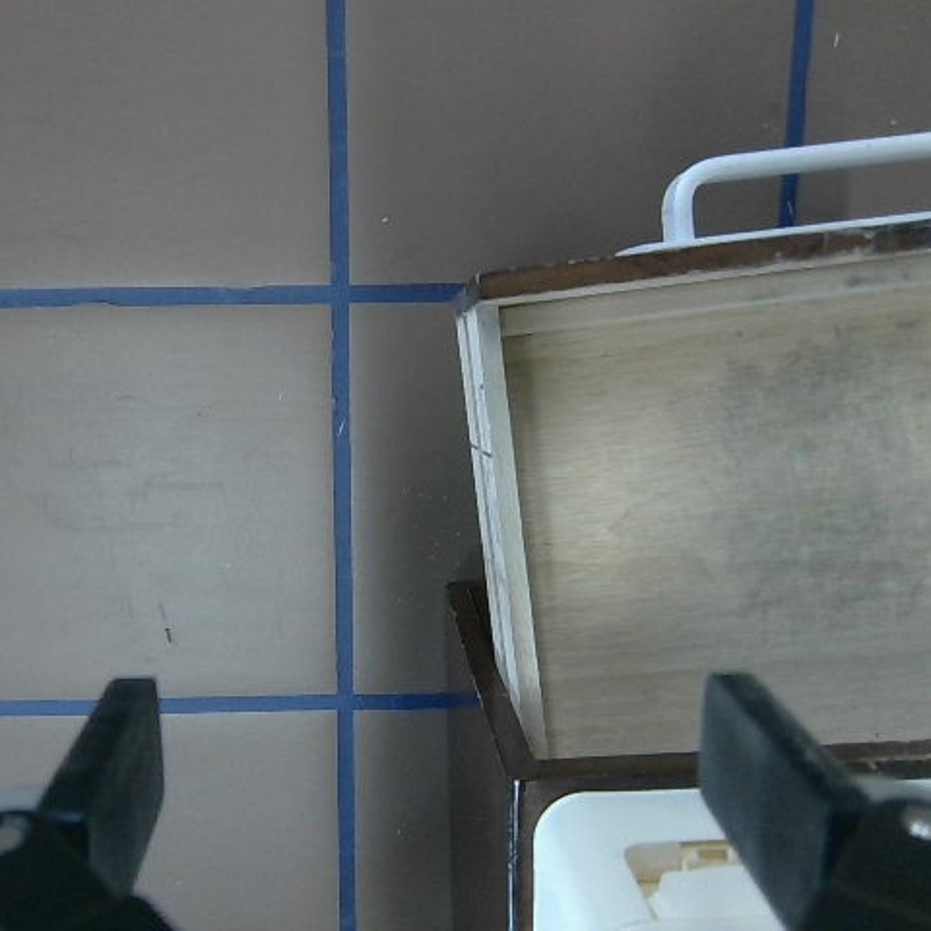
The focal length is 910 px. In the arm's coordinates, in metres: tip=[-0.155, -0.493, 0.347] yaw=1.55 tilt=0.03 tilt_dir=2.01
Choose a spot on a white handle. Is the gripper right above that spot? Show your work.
White handle: at (858, 154)
Spot straight below the gripper: (382, 413)
Gap right in the picture ≈ 0.178 m
Gap up in the picture ≈ 0.115 m
Picture right, in the arm's axes = (cos(yaw), sin(yaw)) = (cos(1.55), sin(1.55)) = (0.021, 1.000)
Picture up, in the arm's axes = (-sin(yaw), cos(yaw)) = (-1.000, 0.021)
Move = gap right * picture right + gap up * picture up = 0.178 * (0.021, 1.000) + 0.115 * (-1.000, 0.021) = (-0.111, 0.180) m
Goal = tip + move = (-0.155, -0.493) + (-0.111, 0.180) = (-0.266, -0.313) m
Length of the move = sqrt((-0.111)^2 + 0.180^2) = 0.211 m
Lined up (within 0.02 m)? 0.211 >= 0.02, so no
